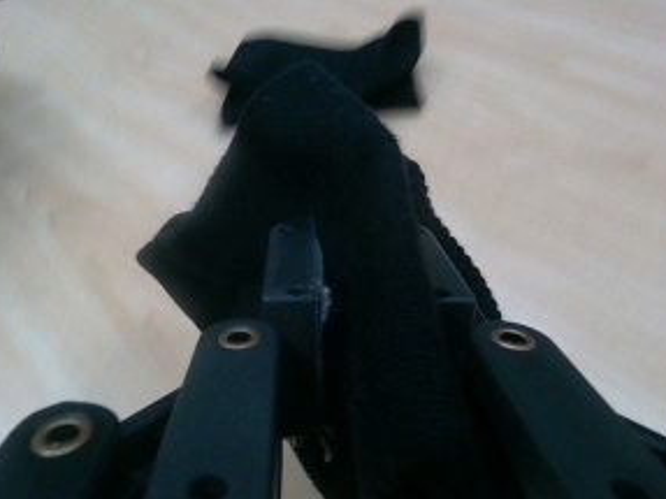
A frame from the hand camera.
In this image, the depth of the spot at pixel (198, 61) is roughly 34cm.
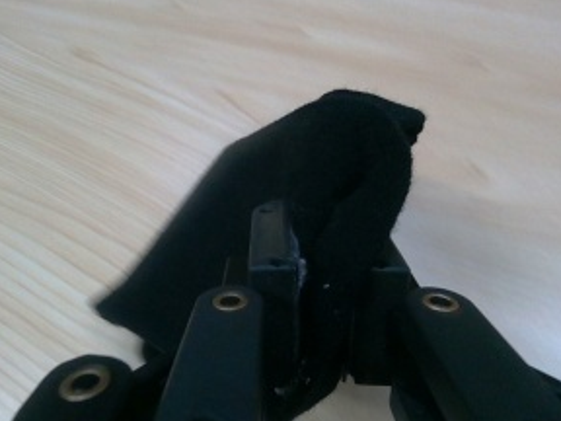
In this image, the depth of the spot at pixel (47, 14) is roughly 31cm.
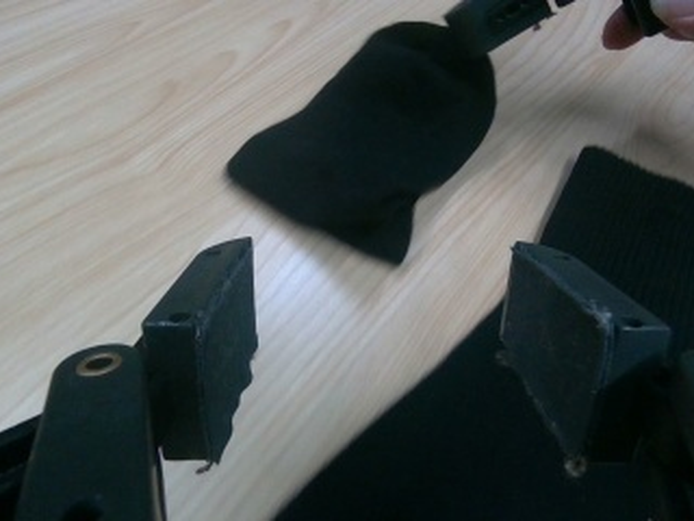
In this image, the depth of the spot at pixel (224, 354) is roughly 8cm.
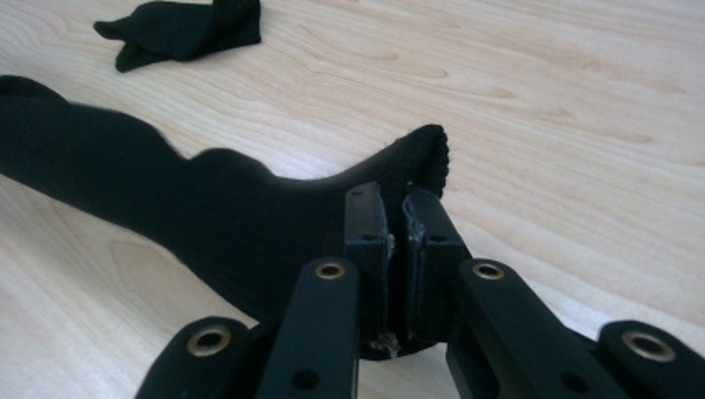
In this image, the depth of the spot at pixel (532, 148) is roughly 22cm.
